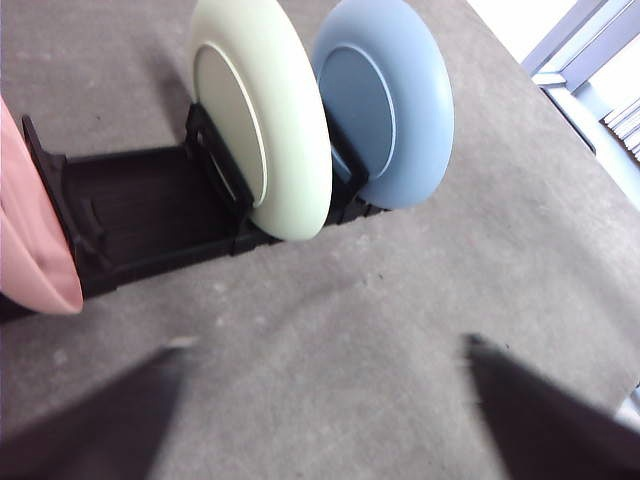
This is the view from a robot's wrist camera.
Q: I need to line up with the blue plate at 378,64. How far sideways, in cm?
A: 4.0 centimeters to the right, roughly.
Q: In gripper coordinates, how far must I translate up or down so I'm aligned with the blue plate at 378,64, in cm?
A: Shift 7.6 centimeters up.
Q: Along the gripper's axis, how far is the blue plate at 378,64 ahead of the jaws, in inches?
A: 11.3 inches ahead.
